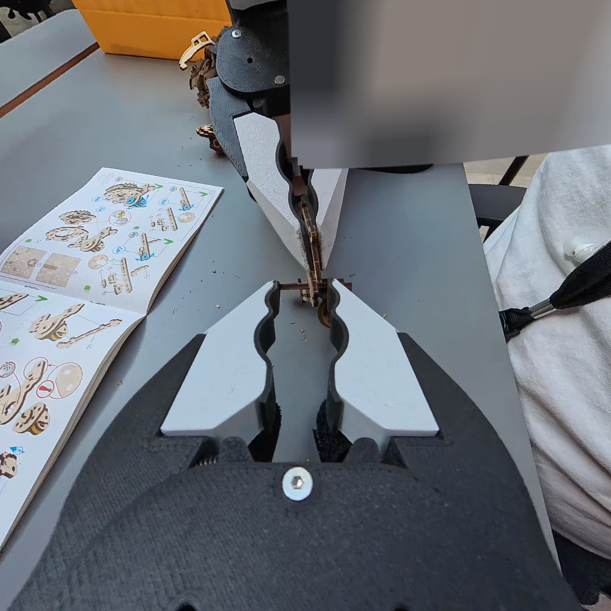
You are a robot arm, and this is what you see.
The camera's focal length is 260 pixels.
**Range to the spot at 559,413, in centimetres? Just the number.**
17

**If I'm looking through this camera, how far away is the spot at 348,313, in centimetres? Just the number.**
10

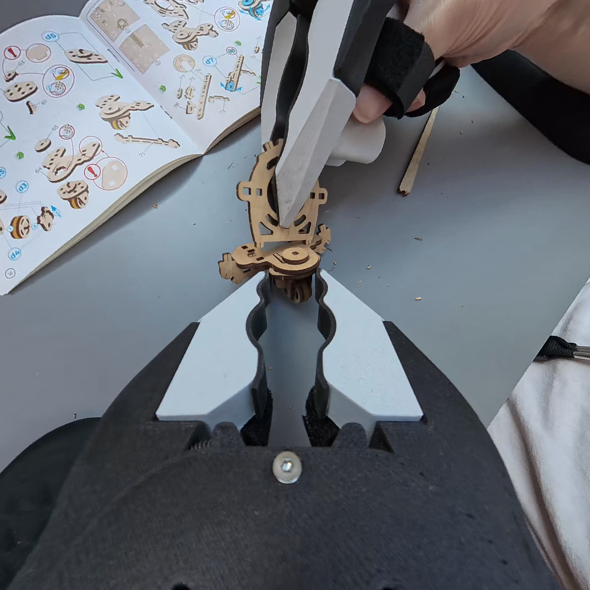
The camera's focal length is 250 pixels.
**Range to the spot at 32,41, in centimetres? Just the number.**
17

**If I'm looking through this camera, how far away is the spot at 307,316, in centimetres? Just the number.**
16

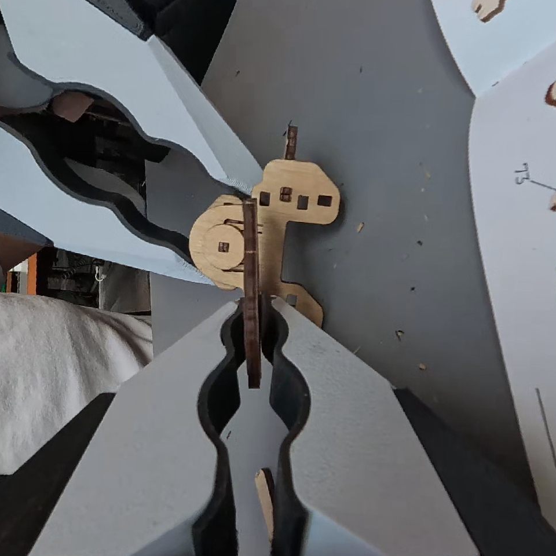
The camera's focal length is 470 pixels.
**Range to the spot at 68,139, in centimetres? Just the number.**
18

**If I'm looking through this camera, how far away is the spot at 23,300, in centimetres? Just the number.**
35

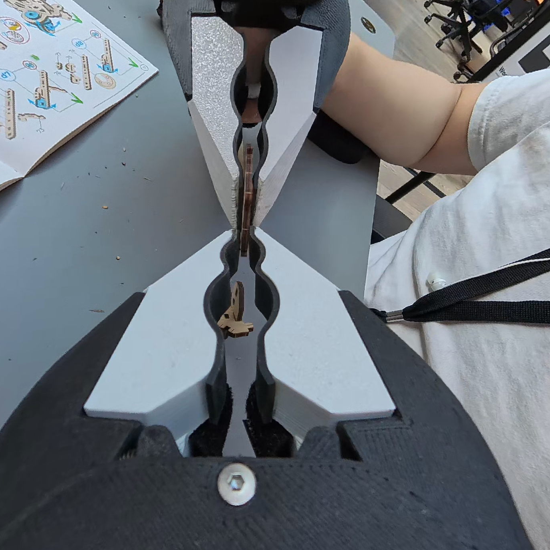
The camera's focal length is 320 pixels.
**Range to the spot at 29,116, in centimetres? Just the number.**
18

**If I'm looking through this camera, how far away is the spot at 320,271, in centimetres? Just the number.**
29

